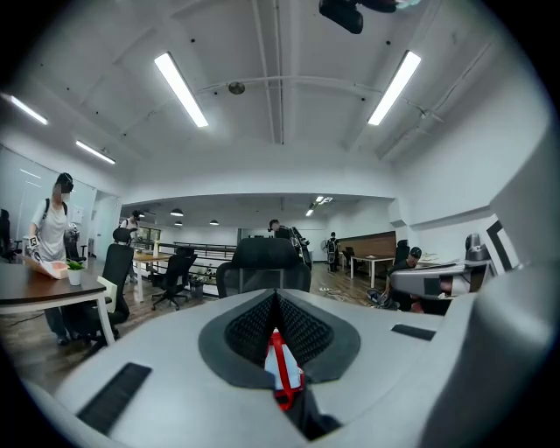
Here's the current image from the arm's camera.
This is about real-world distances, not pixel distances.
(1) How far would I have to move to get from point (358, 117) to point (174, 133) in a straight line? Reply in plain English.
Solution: Around 4.14 m, point to point.
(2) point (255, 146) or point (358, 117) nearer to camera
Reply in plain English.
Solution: The nearer one is point (358, 117).
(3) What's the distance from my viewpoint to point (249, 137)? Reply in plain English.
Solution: Somewhere near 2.80 m.
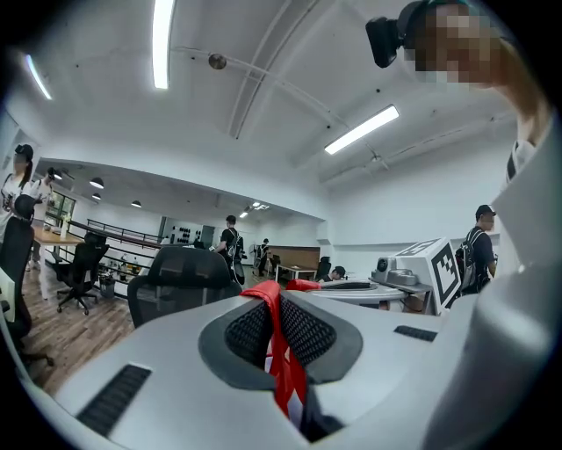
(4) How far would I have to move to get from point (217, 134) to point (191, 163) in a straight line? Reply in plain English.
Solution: Around 0.85 m, point to point.
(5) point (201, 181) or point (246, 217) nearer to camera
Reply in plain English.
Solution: The nearer one is point (201, 181).
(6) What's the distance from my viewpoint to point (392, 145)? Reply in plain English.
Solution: Somewhere near 1.82 m.
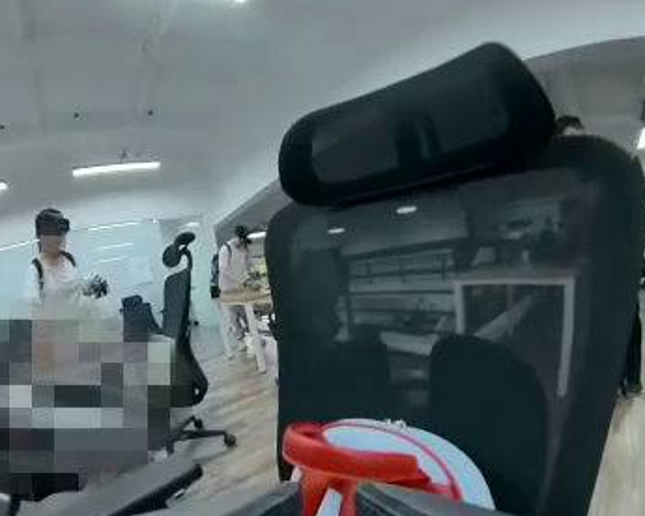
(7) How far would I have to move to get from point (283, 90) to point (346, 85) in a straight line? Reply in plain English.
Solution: Around 1.08 m, point to point.
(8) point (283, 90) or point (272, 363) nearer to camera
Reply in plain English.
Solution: The nearer one is point (272, 363).
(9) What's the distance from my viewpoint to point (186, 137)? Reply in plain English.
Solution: Somewhere near 4.69 m.
